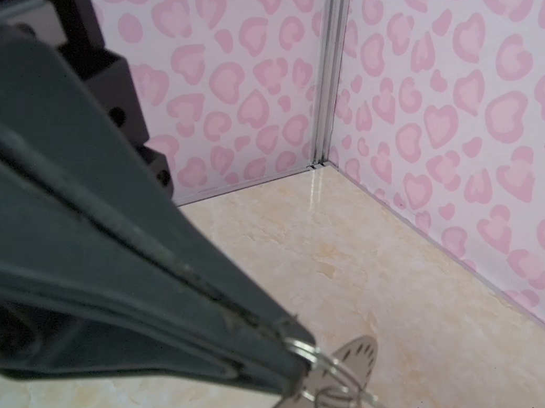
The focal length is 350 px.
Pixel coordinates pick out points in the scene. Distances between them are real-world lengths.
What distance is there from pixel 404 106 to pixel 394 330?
0.408 meters

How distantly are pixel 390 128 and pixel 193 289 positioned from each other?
28.13 inches

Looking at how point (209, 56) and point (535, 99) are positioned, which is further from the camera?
point (209, 56)

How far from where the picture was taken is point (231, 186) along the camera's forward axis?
844mm

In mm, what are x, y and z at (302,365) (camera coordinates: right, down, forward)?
(6, 29, 66)

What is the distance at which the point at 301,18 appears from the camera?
750mm

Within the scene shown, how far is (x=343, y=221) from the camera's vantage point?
68.0 cm

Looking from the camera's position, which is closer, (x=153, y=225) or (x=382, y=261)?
(x=153, y=225)

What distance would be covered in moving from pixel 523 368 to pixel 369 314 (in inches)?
9.11

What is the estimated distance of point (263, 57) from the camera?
75.1cm

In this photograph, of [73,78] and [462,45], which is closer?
[73,78]

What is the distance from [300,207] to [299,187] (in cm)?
6.9

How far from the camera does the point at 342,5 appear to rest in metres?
0.743

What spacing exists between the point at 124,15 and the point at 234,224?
1.092 ft

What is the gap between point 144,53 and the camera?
2.155 ft

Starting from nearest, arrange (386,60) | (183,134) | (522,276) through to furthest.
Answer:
(522,276) < (386,60) < (183,134)

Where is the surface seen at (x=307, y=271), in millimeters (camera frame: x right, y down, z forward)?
(60, 104, 571)

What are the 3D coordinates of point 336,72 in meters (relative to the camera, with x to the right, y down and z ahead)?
(0.149, -0.271, 0.809)

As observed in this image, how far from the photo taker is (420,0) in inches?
23.69

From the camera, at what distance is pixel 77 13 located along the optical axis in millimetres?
110

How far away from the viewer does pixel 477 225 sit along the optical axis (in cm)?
57.8

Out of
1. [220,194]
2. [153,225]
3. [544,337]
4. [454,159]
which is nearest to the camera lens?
[153,225]
